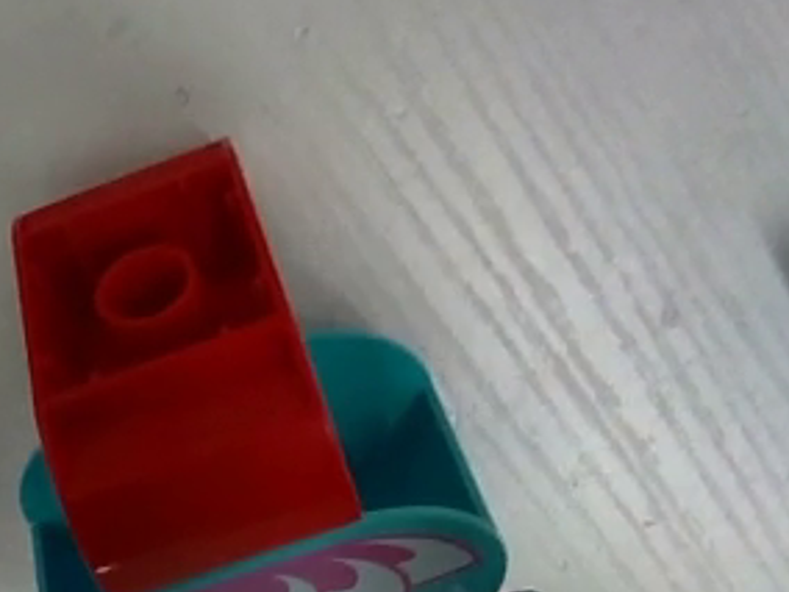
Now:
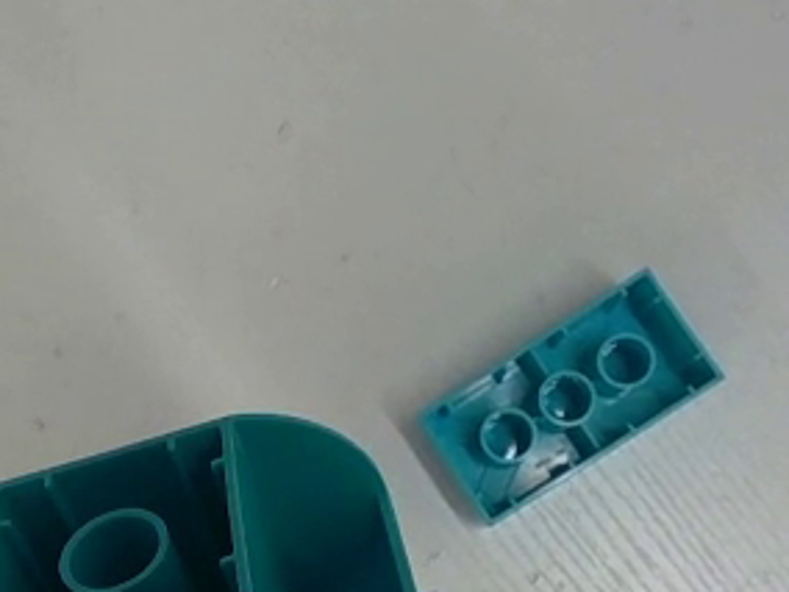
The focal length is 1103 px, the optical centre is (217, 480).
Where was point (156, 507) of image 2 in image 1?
moved
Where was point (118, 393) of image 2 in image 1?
[293, 179]
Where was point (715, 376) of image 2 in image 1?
out of view
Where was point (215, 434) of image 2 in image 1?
moved
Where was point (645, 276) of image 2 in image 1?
out of view
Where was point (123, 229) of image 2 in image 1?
out of view
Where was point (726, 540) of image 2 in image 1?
out of view
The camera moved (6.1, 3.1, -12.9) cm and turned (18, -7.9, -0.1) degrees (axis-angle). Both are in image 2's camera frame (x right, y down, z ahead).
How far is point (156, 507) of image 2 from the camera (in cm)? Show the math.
Same point in image 1: it moved, so can't triangulate
Estimated depth ≈ 13.3 cm
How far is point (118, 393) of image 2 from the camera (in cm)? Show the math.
Same point in image 1: (293, 179)
Lens distortion: small
With the camera's turn undone = (293, 179) rotated by (-18, 7.9, 0.1) degrees = (444, 531)
Parallax in x = 444 - 118 = 326 px
Pixels from centre = 444 - 217 = 227 px
Depth = (focal length * move right - pixels from centre * move ahead) / parallax = (1103 * 6.1 - 227 * (-12.9)) / 326 = (6728.3 - (-2928.3)) / 326 = 9656.6 / 326 = 29.6 cm
